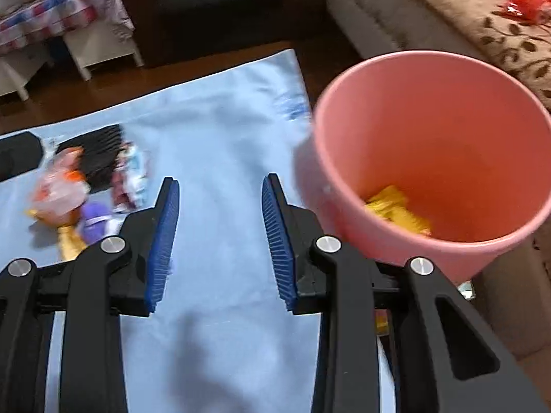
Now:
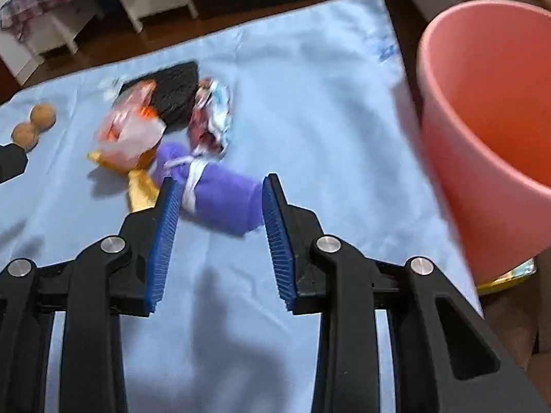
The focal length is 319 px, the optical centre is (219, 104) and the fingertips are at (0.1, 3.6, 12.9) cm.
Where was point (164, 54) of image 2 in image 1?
[94, 117]
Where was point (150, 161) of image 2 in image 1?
[78, 218]
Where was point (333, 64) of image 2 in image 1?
[242, 127]
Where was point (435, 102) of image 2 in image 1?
[322, 165]
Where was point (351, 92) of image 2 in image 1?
[255, 153]
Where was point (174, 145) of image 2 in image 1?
[96, 205]
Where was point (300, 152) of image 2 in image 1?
[206, 211]
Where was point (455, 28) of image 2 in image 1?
[363, 83]
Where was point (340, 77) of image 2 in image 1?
[247, 139]
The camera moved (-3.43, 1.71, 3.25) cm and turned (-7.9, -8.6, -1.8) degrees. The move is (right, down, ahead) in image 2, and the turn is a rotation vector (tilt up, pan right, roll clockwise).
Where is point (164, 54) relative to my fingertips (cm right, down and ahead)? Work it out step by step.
In image 1: (94, 117)
Lens distortion: too large to triangulate
Estimated depth ≈ 37.1 cm
Right of the camera ≈ -6.5 cm
Down from the camera ≈ -6.0 cm
From the fingertips = (right, down, depth) − fingertips = (-6.5, -6.0, 37.1) − (0.1, 3.6, 12.9) = (-6.6, -9.6, 24.2) cm
Between the fingers? no
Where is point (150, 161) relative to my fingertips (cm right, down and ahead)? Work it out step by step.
In image 1: (78, 218)
Lens distortion: too large to triangulate
Estimated depth ≈ 25.1 cm
Right of the camera ≈ -5.6 cm
Down from the camera ≈ 4.6 cm
From the fingertips = (right, down, depth) − fingertips = (-5.6, 4.6, 25.1) − (0.1, 3.6, 12.9) = (-5.7, 1.0, 12.2) cm
Between the fingers? no
